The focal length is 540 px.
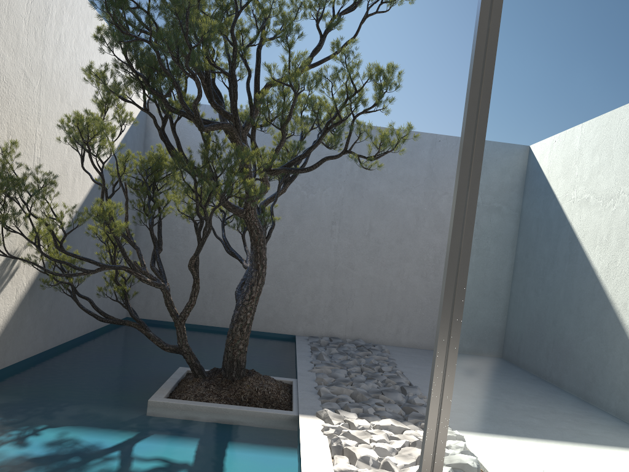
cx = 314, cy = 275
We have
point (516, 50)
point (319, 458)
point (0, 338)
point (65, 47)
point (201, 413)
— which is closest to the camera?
point (516, 50)

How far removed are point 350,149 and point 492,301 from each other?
84.7 inches

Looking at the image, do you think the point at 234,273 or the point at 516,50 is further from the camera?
the point at 234,273

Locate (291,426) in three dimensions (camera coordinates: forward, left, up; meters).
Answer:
(3.52, 0.15, -0.98)

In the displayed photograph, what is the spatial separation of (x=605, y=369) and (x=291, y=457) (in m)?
2.20

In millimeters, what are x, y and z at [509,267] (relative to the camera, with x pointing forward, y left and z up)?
(1069, -384, 17)

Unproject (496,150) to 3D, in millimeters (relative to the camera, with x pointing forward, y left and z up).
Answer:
(1057, -353, 242)

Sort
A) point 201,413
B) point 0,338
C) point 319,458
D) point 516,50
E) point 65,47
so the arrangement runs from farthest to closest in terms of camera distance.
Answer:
1. point 65,47
2. point 0,338
3. point 201,413
4. point 319,458
5. point 516,50

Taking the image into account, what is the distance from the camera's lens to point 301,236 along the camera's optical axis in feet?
22.6

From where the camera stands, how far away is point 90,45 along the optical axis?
4802 mm

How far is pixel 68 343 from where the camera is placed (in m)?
5.07

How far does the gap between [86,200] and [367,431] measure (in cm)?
346

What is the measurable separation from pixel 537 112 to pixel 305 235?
587 cm

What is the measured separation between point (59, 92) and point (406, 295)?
14.8ft

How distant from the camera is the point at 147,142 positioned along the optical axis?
6761 mm

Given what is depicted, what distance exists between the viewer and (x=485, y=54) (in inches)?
40.8

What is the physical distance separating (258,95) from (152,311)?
13.9 ft

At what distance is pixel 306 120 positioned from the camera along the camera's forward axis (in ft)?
14.0

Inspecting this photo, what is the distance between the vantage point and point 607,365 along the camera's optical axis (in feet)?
3.57

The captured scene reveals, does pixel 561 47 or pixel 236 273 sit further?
pixel 236 273

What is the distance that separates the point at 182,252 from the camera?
6845mm

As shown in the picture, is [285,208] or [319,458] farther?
[285,208]

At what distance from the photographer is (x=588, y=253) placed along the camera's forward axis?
3.52ft
